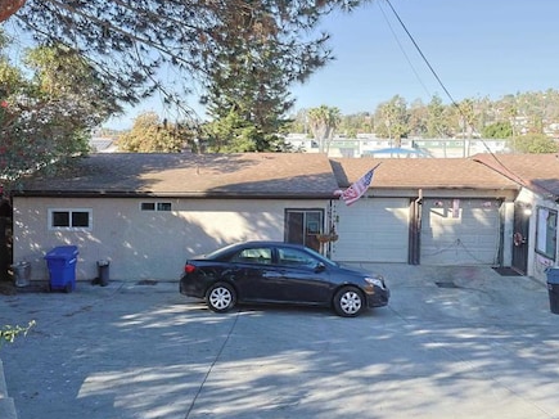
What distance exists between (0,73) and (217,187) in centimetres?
589

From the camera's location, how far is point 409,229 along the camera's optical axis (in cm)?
2004

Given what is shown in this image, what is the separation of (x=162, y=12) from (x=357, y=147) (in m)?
46.3

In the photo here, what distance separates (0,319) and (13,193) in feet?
20.1

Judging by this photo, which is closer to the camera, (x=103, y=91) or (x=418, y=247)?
(x=103, y=91)

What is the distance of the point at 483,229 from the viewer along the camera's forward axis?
788 inches

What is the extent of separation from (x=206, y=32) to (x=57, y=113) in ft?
21.0

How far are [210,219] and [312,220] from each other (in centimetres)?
283

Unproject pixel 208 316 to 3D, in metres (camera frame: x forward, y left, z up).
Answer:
(12.30, 1.37, -2.10)

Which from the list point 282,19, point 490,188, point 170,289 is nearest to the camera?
point 282,19

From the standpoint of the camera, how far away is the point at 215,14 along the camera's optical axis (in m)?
8.58

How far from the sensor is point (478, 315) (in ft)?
44.2

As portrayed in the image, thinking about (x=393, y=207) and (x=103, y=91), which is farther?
(x=393, y=207)

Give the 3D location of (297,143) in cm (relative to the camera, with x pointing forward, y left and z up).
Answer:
(5530, -162, 590)

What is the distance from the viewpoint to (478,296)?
1543cm

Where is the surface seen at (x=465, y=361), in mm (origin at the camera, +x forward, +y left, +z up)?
(8621, -2623, -2145)

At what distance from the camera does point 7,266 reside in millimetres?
17651

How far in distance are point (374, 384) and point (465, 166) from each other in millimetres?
16055

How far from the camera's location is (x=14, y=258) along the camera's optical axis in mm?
17072

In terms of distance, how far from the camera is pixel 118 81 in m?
9.70

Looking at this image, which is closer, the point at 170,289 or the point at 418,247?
the point at 170,289

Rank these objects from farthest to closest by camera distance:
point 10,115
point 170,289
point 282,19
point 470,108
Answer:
point 470,108
point 170,289
point 10,115
point 282,19

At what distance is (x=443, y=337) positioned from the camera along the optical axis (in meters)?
10.7
